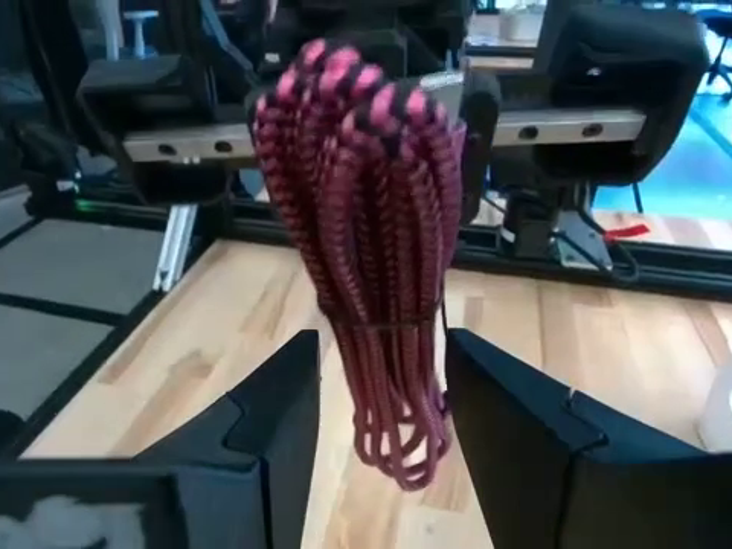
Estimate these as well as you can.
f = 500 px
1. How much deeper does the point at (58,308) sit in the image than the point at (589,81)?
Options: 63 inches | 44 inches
63 inches
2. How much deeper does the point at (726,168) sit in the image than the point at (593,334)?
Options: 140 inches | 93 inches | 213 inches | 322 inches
93 inches
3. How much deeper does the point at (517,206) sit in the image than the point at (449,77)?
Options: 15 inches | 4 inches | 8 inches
15 inches
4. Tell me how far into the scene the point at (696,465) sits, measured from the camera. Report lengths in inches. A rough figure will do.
2 inches
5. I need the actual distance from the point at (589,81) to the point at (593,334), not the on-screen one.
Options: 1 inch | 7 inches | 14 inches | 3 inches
14 inches
